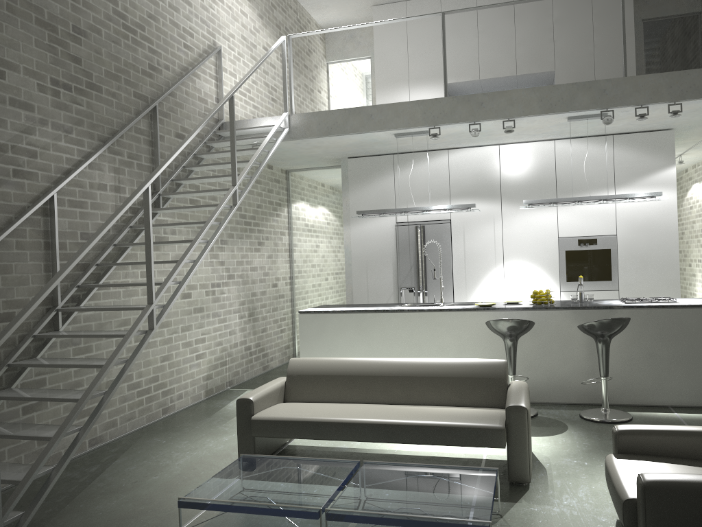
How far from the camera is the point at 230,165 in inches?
256

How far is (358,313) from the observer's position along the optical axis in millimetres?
6665

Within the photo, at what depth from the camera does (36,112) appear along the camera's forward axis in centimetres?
470

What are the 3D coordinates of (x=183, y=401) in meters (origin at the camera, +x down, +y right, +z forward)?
(1.48, -1.80, 6.53)

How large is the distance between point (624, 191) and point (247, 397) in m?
5.58

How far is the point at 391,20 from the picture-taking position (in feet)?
22.7

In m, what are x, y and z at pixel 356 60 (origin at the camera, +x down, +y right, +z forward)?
(-3.89, 0.11, 11.68)

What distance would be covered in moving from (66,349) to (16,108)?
190 cm

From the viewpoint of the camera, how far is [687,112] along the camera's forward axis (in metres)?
6.64

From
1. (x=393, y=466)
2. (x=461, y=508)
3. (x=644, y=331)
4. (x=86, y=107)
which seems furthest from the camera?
(x=644, y=331)

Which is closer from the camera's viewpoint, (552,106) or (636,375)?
(636,375)

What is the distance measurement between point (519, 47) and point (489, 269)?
4.20m

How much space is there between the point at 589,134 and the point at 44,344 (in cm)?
653

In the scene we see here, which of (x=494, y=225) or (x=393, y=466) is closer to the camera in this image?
(x=393, y=466)

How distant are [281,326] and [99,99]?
15.2ft

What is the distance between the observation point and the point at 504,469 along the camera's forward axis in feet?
14.1

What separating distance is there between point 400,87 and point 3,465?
28.4ft

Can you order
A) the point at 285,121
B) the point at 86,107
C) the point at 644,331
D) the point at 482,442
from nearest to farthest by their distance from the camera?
the point at 482,442, the point at 86,107, the point at 644,331, the point at 285,121

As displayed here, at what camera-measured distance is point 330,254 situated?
942cm

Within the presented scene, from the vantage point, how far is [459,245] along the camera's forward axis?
823cm

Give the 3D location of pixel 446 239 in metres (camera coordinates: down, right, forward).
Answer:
(-0.32, 1.30, 8.24)

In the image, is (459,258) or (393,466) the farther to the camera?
(459,258)

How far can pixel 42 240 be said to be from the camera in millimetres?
4711
